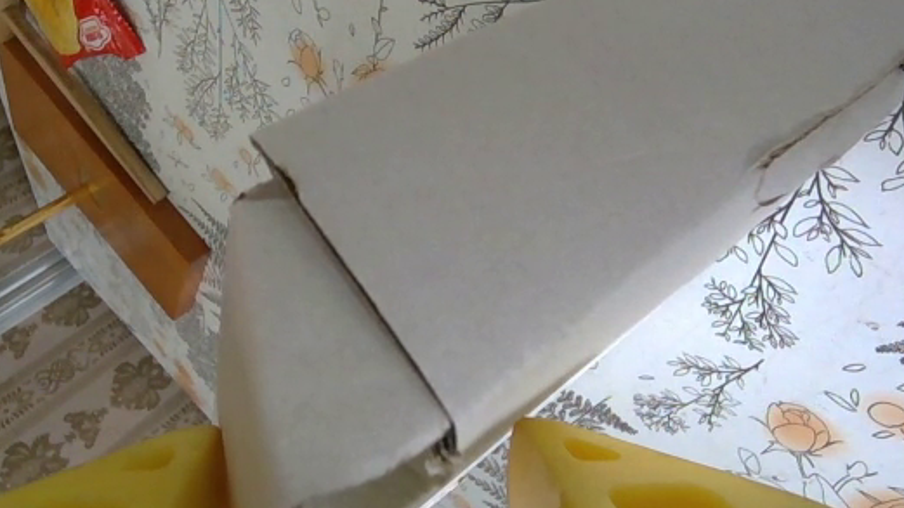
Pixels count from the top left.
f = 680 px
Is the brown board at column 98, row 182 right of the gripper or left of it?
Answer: left
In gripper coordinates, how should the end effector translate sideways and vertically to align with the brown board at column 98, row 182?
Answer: left 183 mm and down 118 mm
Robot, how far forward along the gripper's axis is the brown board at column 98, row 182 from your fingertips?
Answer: 364 mm
